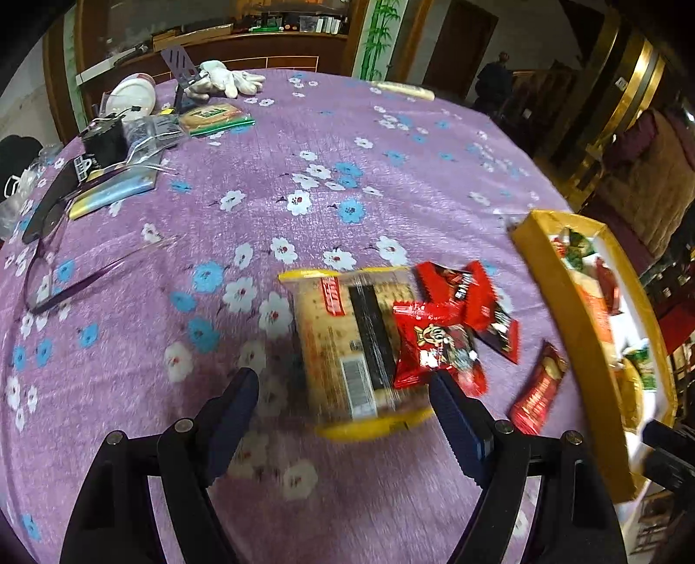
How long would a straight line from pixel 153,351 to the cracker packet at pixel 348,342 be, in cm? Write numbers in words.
Eleven centimetres.
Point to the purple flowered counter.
261,173
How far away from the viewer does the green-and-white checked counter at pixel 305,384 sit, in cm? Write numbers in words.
Green-and-white checked counter not found.
